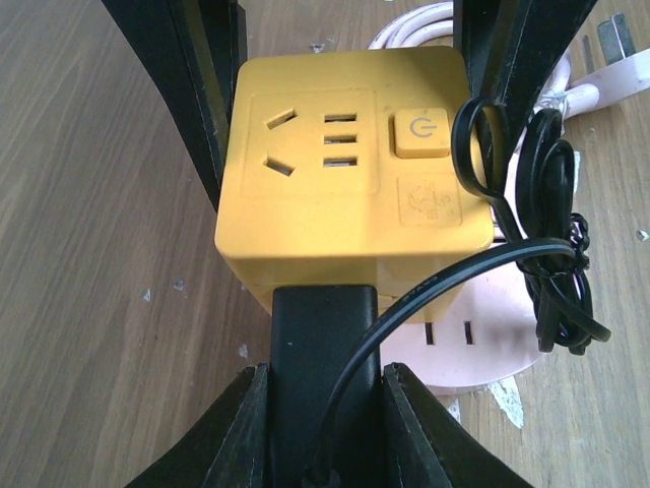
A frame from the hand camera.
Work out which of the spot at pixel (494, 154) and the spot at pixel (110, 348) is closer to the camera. The spot at pixel (494, 154).
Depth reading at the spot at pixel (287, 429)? Approx. 82 mm.
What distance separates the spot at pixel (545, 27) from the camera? Approx. 73 mm.
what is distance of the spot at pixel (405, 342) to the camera Approx. 130 mm.
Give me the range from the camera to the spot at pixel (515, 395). Approx. 148 mm.
